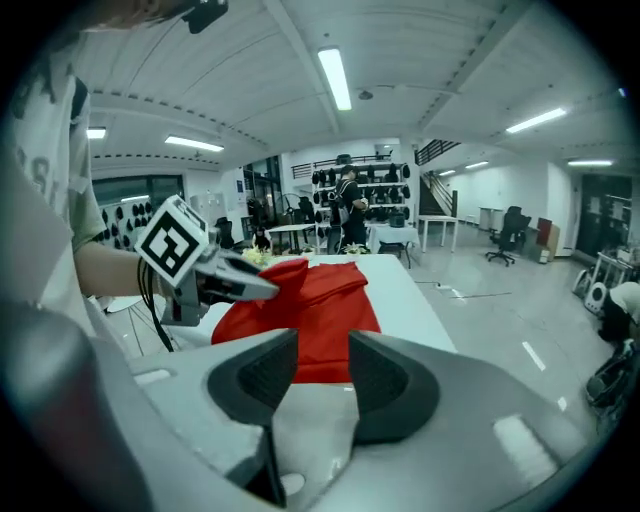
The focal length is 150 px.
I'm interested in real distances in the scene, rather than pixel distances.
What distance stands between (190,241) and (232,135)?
359.8cm

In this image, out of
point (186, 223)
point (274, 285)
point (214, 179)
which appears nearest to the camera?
point (186, 223)

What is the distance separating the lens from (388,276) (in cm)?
52.1

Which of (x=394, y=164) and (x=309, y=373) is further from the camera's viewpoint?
(x=394, y=164)

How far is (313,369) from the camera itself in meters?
0.227

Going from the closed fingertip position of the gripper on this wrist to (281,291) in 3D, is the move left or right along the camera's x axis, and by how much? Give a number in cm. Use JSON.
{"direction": "left", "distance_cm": 5.2}

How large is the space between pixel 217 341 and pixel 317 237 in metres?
3.217

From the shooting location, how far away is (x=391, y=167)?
2.534 meters

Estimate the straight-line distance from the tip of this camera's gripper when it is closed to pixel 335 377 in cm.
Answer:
19.6

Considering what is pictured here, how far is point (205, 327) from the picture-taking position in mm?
329

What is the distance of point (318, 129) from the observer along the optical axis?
2833 mm

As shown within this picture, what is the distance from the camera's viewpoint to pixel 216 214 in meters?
3.691

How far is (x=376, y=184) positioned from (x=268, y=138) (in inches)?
108.73

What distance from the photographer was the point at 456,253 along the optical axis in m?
2.631

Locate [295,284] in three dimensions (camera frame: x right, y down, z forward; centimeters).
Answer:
(-3.8, 4.5, 23.6)

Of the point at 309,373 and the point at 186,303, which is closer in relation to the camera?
the point at 186,303

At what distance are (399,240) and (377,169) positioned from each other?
1596 millimetres

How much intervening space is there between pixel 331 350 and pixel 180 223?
0.992 feet

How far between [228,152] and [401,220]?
4373 millimetres

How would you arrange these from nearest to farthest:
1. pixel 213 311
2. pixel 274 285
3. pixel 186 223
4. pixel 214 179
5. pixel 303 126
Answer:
pixel 186 223 < pixel 274 285 < pixel 213 311 < pixel 303 126 < pixel 214 179

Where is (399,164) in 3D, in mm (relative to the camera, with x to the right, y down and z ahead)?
(1583, -1814, 2503)

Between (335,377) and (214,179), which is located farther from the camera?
(214,179)

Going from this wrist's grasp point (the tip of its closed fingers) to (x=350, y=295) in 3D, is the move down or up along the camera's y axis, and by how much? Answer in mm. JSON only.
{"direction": "down", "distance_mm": 58}

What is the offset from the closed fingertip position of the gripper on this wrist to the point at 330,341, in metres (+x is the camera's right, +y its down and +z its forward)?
(0.029, 0.117, 0.169)

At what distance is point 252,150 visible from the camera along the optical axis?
3.300 meters

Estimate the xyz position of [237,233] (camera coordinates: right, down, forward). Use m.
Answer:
(-2.622, -0.725, 4.448)

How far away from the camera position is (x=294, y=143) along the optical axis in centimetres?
328.5
